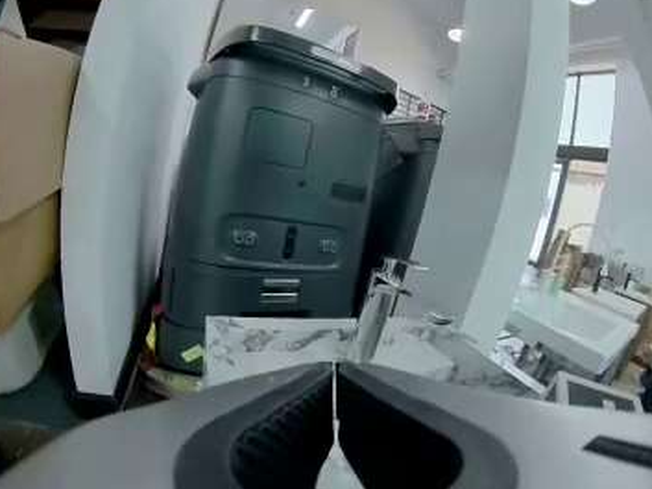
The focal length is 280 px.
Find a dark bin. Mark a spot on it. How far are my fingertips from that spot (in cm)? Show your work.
Where the fingertips would meet: at (351, 354), depth ≈ 11.0 cm
Dark bin: at (277, 213), depth ≈ 67.1 cm
Forward = object depth − fingertip depth = 67.1 − 11.0 = 56.1 cm
Right of the fingertips ≈ -14.0 cm
Down from the fingertips ≈ -8.6 cm
Straight-line distance = √(forward² + right² + down²) = √(56.1² + (-14.0)² + (-8.6)²) = 58.5 cm
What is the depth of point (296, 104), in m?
0.629
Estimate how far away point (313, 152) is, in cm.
67.6
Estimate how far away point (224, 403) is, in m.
0.071
